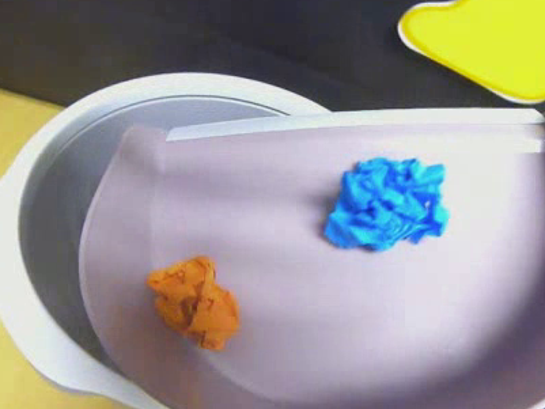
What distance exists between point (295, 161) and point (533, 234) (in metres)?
0.104

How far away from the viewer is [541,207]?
0.497 ft

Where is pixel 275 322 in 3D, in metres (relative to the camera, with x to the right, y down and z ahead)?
(0.000, 0.051, 0.160)

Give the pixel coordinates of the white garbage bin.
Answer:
[36, 230]

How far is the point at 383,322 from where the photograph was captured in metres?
0.150

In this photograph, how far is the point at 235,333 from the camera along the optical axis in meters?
0.161

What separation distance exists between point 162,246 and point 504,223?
144mm

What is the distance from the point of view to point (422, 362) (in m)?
0.139

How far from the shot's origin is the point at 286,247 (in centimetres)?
17.2

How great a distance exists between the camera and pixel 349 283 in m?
0.160

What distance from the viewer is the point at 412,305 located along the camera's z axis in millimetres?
150

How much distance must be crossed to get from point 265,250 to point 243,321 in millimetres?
33

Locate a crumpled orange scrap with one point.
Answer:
(193, 299)

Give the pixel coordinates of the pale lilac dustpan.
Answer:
[362, 339]

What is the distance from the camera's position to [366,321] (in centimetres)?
15.2

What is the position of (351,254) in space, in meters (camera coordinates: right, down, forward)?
(0.030, 0.022, 0.165)

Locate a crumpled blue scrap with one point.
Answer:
[388, 203]
